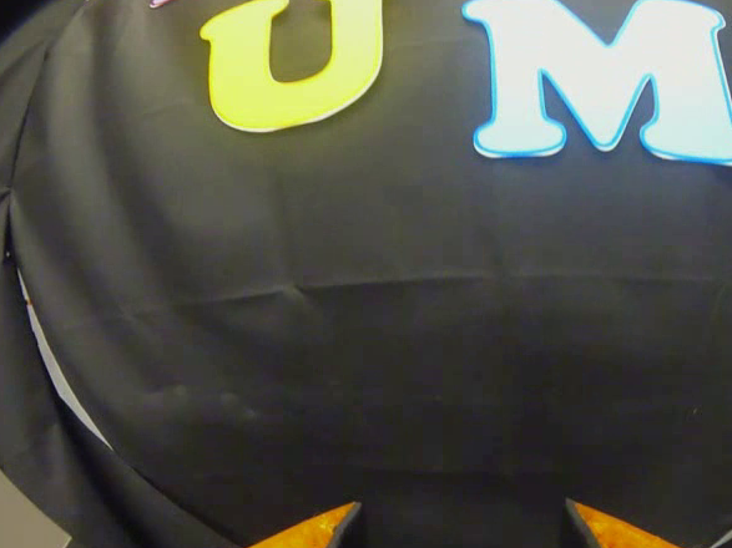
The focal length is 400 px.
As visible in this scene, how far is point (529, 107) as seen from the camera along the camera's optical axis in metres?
0.433

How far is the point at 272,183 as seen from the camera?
22.29 inches

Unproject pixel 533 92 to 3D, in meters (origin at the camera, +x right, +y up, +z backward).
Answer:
(0.184, 0.272, -0.425)

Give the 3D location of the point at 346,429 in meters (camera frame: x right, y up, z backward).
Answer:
(-0.043, -0.285, -0.612)

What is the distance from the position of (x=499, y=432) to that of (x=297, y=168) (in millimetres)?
538

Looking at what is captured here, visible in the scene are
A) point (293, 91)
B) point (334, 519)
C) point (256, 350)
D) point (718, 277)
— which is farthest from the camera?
point (256, 350)

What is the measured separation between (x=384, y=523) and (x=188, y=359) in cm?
50.6

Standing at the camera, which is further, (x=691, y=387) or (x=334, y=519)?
(x=691, y=387)

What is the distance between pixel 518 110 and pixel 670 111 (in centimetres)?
19.7

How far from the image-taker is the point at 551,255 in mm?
466

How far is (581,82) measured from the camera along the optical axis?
0.395 m

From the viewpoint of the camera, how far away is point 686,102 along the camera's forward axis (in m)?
0.341

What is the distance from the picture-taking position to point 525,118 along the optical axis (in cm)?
43.9

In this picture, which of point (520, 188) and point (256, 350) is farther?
point (256, 350)

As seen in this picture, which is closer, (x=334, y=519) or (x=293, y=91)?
(x=334, y=519)

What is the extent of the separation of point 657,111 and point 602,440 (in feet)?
1.838

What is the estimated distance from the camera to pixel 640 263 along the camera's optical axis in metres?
0.423

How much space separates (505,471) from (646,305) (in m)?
0.377

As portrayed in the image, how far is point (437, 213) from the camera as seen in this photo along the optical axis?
1.669ft

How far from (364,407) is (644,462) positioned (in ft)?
1.582

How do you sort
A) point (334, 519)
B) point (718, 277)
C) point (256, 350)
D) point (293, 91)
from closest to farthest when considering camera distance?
1. point (334, 519)
2. point (718, 277)
3. point (293, 91)
4. point (256, 350)

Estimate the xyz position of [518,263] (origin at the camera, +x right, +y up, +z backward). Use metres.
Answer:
(0.190, 0.019, -0.484)

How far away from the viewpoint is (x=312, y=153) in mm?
543
